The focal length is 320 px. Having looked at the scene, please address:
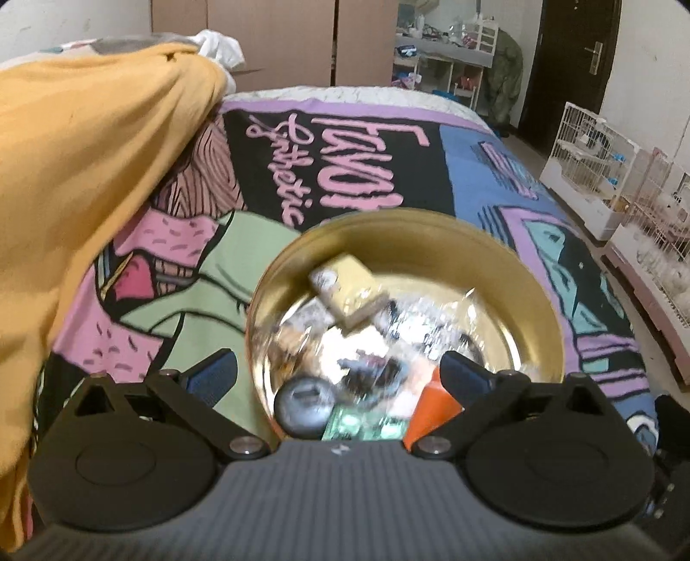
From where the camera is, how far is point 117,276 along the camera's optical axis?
0.342 metres

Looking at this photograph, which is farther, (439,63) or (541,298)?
(439,63)

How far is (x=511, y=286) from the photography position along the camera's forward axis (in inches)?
11.97

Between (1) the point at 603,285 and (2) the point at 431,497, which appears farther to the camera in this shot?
(1) the point at 603,285

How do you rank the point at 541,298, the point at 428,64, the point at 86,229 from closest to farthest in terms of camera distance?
the point at 541,298, the point at 86,229, the point at 428,64

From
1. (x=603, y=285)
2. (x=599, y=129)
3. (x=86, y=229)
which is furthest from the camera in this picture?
(x=599, y=129)

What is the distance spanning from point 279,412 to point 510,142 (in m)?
2.891

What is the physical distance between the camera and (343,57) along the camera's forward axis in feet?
5.512

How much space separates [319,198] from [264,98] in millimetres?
481

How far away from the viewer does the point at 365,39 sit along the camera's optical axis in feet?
5.264

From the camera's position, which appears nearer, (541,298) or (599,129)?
(541,298)

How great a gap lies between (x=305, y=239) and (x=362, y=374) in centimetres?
13.7

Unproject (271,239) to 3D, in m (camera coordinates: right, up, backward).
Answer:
(-0.091, 0.047, -0.411)

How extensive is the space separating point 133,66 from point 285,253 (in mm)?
497

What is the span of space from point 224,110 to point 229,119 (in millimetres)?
76

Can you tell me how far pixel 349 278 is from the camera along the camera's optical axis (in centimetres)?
32.9

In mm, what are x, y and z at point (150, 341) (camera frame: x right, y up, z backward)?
(-201, -69, -291)

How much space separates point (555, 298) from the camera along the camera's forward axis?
0.352 meters

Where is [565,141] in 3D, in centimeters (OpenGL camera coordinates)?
(134.2, 80.5, -147.1)

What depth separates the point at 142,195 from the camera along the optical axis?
41.3 centimetres

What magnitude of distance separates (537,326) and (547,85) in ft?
8.799

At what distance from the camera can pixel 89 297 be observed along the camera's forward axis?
0.305m

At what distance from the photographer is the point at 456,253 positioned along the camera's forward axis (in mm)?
337
